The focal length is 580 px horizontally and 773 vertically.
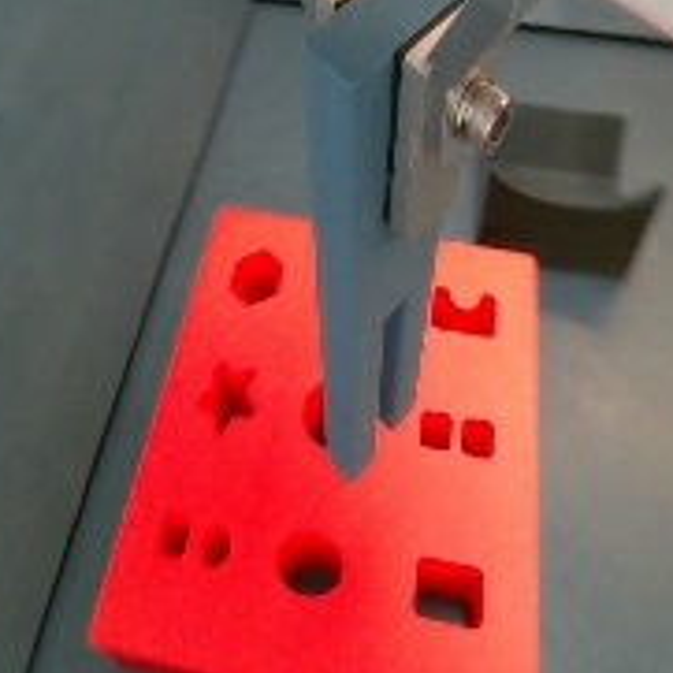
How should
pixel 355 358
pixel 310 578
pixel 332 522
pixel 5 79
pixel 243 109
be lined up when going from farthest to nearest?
pixel 243 109, pixel 5 79, pixel 310 578, pixel 332 522, pixel 355 358

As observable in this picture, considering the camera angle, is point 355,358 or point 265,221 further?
point 265,221

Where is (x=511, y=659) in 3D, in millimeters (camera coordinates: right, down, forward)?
(88, 122, 297)

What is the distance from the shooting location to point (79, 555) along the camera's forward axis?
1.248 ft

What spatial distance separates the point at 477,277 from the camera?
1.292 feet

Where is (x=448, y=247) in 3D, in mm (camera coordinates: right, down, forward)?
(78, -47, 405)

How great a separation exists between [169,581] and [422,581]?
0.467ft

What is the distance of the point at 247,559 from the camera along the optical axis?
12.78 inches

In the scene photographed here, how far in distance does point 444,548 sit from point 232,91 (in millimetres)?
390

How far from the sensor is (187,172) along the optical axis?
508mm

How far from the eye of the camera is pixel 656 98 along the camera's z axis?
20.76 inches

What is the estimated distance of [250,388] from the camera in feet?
1.21

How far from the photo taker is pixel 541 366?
0.42m

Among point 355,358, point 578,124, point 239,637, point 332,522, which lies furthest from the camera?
point 578,124

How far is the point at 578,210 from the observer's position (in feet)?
1.34

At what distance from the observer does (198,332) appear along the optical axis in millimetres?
386

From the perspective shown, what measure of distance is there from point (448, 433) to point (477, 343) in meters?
0.05

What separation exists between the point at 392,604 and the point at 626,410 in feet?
0.68

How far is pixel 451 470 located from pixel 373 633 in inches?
3.20

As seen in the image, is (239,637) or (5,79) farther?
(5,79)

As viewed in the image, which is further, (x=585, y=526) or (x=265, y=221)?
(x=265, y=221)

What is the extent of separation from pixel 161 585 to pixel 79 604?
0.08m

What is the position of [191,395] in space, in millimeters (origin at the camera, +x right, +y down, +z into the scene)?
(-90, 28, 367)
